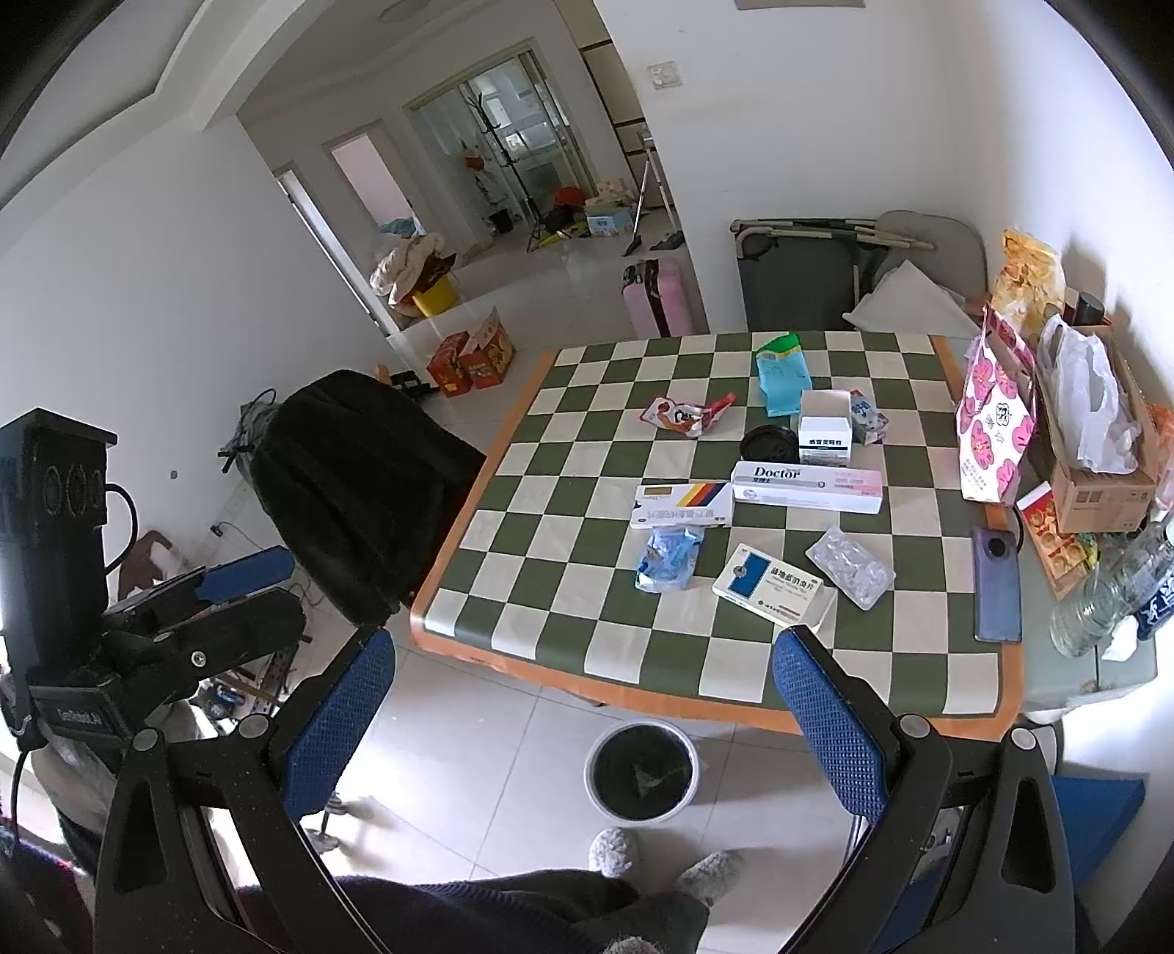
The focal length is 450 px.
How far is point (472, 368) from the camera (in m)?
2.333
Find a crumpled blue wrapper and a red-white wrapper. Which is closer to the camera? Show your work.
Crumpled blue wrapper: at (668, 557), depth ≈ 58.7 cm
Red-white wrapper: at (686, 416), depth ≈ 76.1 cm
Depths: 58.7 < 76.1
Closer to the camera: crumpled blue wrapper
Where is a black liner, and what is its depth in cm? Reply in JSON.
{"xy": [642, 770], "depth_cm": 97.9}
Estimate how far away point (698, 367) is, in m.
0.834
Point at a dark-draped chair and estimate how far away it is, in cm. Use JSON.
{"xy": [352, 478], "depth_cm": 105.8}
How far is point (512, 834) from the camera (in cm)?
103.6
